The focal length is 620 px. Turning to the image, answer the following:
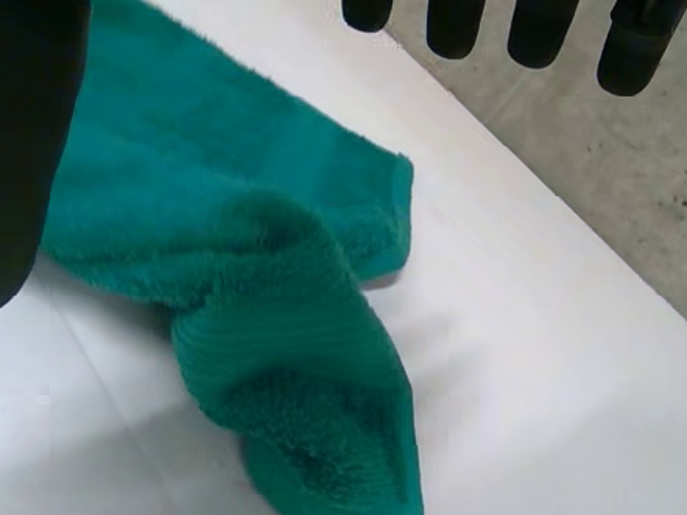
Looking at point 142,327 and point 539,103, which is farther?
point 539,103

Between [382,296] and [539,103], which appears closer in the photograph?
[382,296]

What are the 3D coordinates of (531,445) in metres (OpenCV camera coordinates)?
(0.099, 0.099, 0.320)

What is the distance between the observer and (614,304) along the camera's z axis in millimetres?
508

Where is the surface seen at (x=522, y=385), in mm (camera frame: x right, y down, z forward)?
(104, 74, 356)

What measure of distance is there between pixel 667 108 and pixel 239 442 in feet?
1.718

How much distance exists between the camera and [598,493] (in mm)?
316

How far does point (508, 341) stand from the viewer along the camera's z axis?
0.382 meters

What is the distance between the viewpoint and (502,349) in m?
0.372

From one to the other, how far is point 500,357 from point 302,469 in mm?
174

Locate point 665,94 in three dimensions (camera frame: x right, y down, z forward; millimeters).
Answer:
(300, -152, 570)

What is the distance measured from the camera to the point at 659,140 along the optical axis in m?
0.580

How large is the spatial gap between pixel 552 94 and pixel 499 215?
7.96 inches

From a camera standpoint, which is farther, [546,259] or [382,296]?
[546,259]

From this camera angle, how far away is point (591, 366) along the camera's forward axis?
0.411 meters

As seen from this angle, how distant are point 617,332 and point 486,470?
236 mm

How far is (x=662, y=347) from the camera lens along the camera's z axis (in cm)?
49.7

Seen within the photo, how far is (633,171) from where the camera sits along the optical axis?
60.0 cm

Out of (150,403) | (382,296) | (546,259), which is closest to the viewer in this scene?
(150,403)

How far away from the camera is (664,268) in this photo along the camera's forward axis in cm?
59.6

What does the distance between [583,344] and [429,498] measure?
0.704 feet

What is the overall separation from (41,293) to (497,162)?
46.7 centimetres

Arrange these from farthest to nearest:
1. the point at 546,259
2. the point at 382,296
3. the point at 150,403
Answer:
1. the point at 546,259
2. the point at 382,296
3. the point at 150,403
